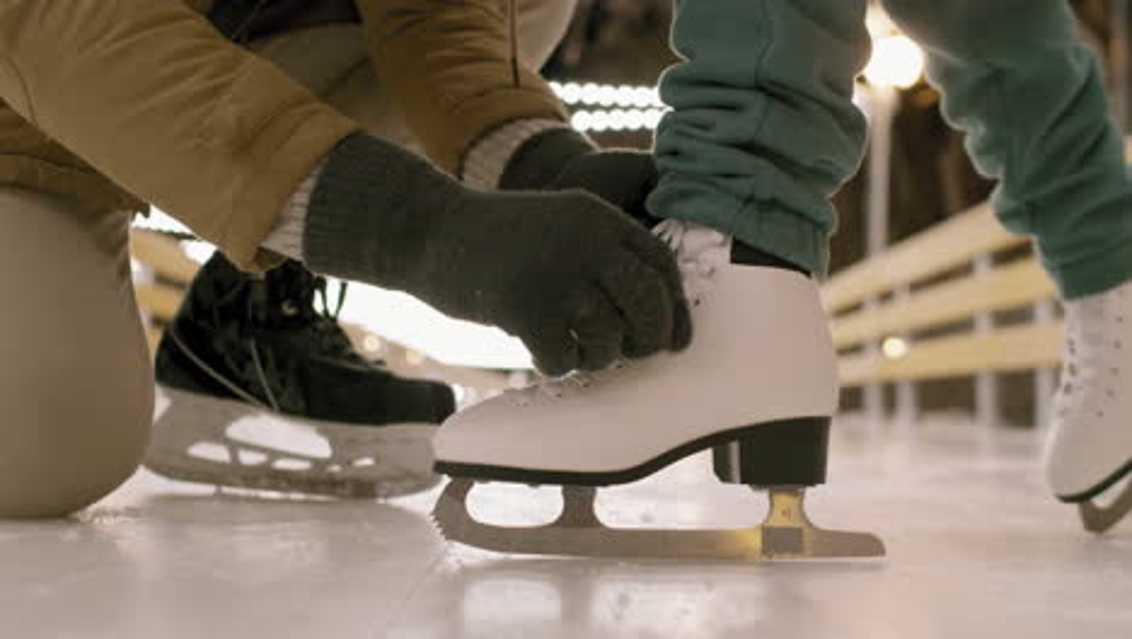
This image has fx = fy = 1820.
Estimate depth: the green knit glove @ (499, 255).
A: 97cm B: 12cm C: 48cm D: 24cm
A
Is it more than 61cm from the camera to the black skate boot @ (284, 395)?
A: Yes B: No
A
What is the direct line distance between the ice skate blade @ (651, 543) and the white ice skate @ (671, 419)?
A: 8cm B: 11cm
A
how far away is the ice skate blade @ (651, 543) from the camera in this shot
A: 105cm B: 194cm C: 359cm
A
